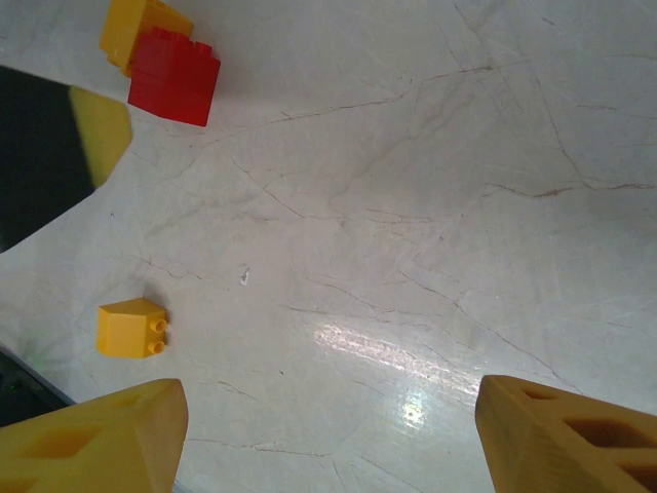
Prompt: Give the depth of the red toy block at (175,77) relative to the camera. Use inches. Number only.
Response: 8.3

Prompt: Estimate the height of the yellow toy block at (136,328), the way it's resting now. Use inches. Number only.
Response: 1.3

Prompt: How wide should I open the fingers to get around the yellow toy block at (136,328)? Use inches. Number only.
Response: 1.6

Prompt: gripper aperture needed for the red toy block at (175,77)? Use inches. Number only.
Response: 1.7

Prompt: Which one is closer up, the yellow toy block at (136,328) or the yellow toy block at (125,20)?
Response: yellow toy block at (125,20)

